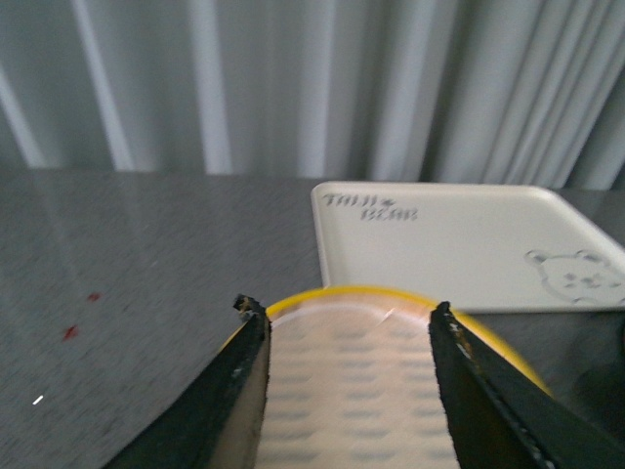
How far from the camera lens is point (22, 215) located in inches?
20.45

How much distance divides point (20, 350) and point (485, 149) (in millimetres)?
649

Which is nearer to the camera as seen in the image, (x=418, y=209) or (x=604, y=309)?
(x=604, y=309)

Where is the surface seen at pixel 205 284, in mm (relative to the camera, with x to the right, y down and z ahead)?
(-114, 48, 417)

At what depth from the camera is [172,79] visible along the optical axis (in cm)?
57.4

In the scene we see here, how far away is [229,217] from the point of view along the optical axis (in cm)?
54.1

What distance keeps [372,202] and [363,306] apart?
0.302 m

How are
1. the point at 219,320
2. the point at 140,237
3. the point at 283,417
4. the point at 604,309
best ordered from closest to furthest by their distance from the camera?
the point at 283,417 → the point at 219,320 → the point at 604,309 → the point at 140,237

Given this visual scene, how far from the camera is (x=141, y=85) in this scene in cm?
57.5

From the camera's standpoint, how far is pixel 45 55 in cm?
54.8

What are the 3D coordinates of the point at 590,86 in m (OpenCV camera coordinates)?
(0.396, -0.218, 0.549)

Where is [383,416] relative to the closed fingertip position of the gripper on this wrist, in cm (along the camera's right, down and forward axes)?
(4.0, 9.9, 16.4)

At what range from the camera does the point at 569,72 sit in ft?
1.765

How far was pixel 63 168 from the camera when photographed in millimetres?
649

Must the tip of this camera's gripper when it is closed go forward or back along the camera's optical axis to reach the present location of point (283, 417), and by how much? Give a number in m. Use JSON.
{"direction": "forward", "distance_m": 0.159}

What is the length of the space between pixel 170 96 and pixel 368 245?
37.7 cm

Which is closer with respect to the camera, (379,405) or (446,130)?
(379,405)

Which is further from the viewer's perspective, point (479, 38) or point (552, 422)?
point (479, 38)

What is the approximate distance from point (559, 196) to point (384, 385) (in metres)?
0.548

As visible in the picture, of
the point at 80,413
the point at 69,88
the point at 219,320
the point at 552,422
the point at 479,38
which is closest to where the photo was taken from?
the point at 552,422

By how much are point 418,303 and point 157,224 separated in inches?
14.22

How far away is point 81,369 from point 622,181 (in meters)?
0.846

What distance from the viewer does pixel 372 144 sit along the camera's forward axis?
64.2cm

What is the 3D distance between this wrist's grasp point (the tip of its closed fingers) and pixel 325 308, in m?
0.220

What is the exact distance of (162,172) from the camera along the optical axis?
0.654 m

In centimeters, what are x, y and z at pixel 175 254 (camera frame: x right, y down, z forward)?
(-16.2, 1.7, 46.1)

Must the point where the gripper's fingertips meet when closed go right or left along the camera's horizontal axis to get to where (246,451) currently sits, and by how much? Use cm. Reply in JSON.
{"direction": "left", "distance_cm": 2.2}
